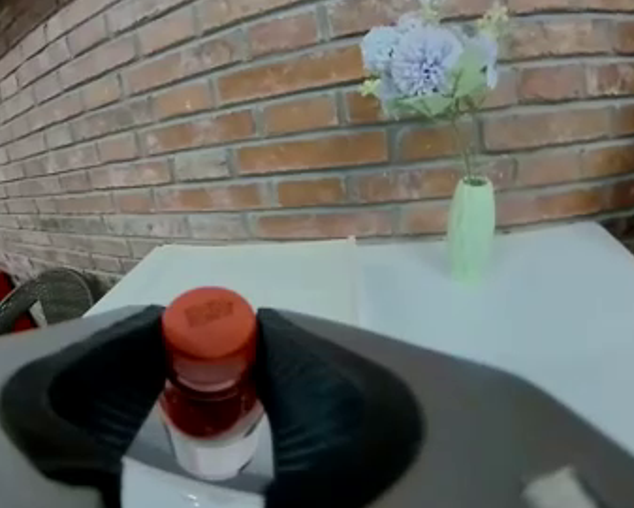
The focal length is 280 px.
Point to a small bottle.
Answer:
(213, 388)

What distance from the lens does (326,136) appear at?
0.39m

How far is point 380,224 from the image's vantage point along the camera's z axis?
468 mm

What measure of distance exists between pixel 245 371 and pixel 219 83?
40.4 cm

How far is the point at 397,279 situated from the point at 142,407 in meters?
0.37

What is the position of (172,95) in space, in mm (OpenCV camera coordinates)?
(-223, -253, 365)

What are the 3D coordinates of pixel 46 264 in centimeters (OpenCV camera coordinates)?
(-89.4, 10.2, 70.2)

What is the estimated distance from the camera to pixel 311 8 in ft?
0.96

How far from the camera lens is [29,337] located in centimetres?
5.3

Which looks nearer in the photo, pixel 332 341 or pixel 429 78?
pixel 332 341

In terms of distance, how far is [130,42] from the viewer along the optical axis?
311 mm

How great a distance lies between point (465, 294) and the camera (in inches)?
14.89

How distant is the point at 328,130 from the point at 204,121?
19.8cm

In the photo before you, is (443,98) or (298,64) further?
(298,64)

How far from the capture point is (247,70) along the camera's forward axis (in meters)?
0.34

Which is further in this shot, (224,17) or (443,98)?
(224,17)

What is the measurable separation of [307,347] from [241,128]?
1.285ft

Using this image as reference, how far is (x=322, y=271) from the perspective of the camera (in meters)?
0.32
